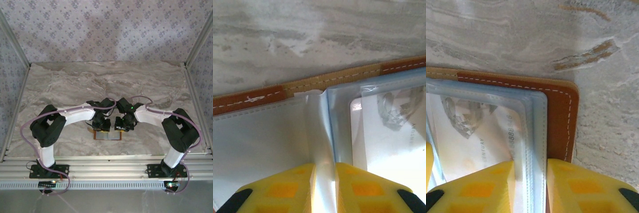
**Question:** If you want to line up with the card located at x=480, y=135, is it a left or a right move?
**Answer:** left

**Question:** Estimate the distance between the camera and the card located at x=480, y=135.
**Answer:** approximately 94mm

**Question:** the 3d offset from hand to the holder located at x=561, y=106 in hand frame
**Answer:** right by 12mm, up by 34mm, forward by 1mm

